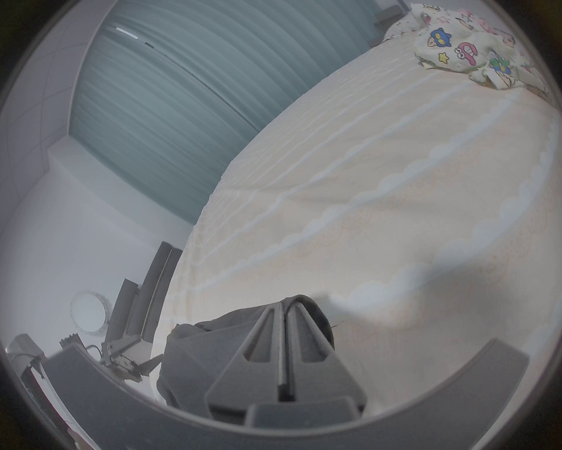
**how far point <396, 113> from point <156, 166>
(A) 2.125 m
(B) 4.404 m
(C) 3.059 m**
(A)

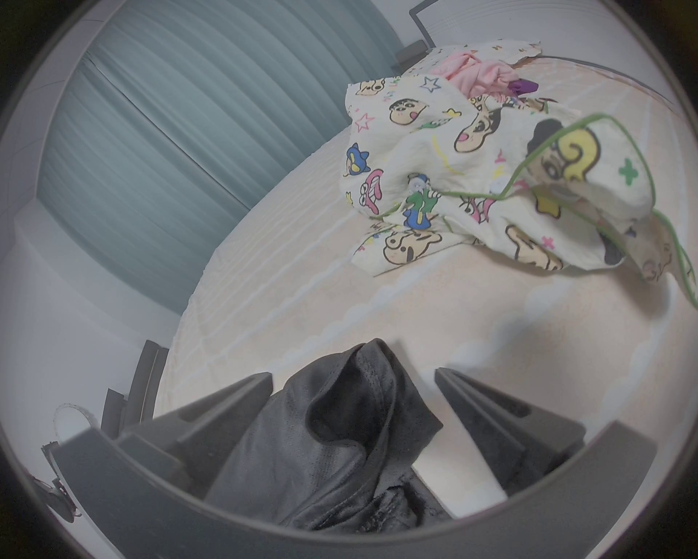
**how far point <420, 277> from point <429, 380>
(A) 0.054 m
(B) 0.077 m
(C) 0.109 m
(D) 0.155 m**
(B)

